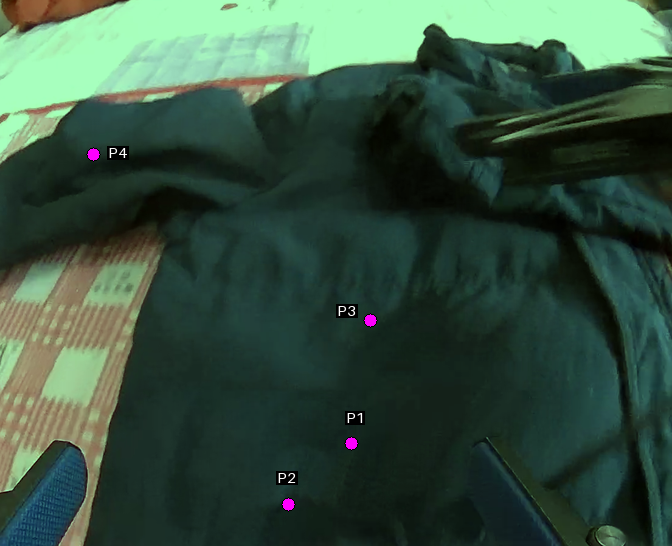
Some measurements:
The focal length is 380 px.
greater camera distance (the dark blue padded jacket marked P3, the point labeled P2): The dark blue padded jacket marked P3
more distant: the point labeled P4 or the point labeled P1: The point labeled P4
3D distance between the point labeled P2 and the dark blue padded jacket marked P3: 4.1 inches
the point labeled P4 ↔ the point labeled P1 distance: 10.7 inches
